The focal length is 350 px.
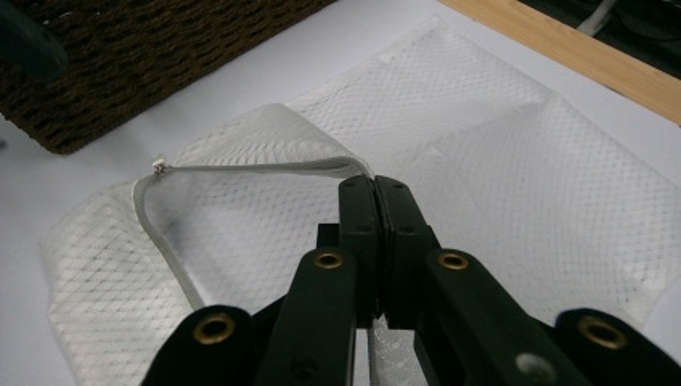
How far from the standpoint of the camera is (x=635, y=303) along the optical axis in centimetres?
22.8

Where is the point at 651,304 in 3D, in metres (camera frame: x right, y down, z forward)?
(0.205, 0.074, 0.228)

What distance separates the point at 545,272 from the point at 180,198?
257 mm

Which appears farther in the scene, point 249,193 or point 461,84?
point 461,84

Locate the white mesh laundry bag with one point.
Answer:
[497,176]

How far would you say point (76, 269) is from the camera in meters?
0.210

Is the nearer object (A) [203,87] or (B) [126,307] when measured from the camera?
(B) [126,307]

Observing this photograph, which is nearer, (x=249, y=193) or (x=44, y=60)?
(x=44, y=60)

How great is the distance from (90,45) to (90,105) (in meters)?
0.045

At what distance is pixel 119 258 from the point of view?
8.47 inches

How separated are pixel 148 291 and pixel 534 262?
249 mm

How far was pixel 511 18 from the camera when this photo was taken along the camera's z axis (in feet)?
1.187

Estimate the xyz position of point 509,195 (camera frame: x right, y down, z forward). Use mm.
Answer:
(127, 2, 260)

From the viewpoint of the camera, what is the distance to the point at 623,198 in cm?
26.2

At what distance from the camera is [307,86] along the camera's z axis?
0.305m

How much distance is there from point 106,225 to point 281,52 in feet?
0.675

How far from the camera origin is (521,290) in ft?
0.746

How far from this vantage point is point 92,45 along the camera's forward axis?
22.7cm
